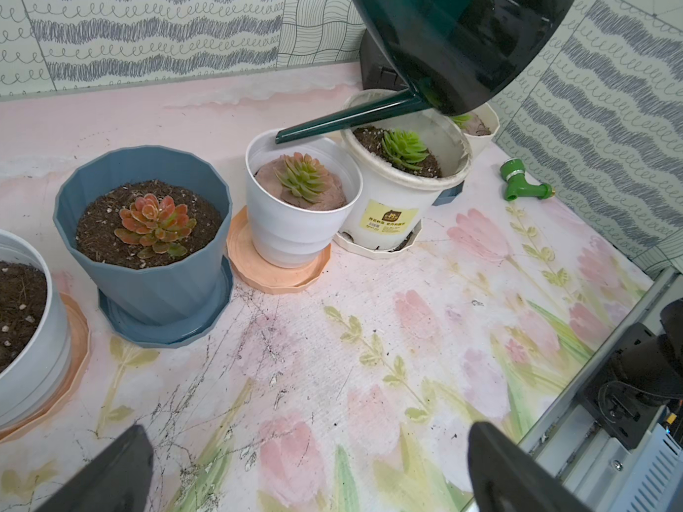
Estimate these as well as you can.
**Would a 380 millimetres advance of the TCP along its approach vector fall short of the dark green watering can at (457, 33)?
A. No B. Yes**
A.

**Relative to the hand, does the dark green watering can at (457, 33) fall on the left or right?
A. right B. left**
A.

**Along the tool's pointing axis, how far past the tip is the cream pot at (400, 202)?
A. 179 millimetres B. 539 millimetres C. 103 millimetres D. 311 millimetres**
D.

